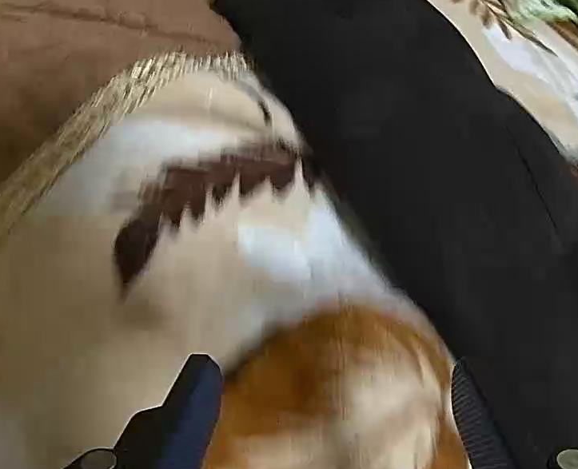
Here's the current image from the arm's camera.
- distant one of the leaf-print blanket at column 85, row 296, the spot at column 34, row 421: The leaf-print blanket at column 85, row 296.
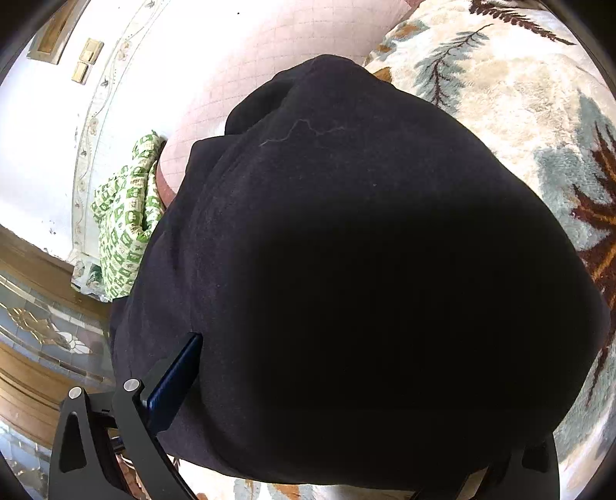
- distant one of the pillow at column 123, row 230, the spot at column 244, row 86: The pillow at column 123, row 230.
